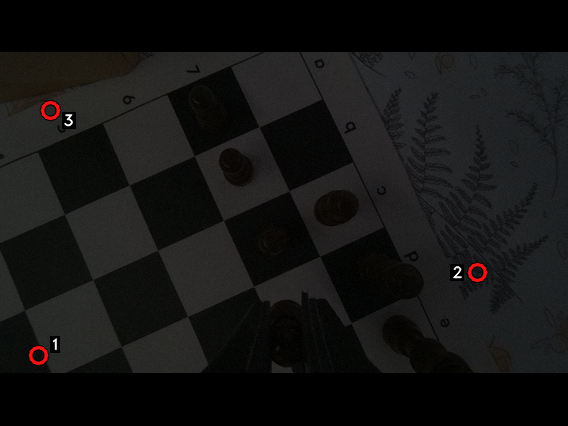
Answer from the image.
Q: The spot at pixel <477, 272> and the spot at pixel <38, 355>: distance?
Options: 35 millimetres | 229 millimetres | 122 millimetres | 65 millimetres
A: 229 millimetres
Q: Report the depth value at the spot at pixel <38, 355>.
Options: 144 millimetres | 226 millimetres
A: 144 millimetres
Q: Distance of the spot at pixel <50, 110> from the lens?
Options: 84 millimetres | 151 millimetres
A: 151 millimetres
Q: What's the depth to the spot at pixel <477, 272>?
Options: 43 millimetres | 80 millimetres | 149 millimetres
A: 149 millimetres
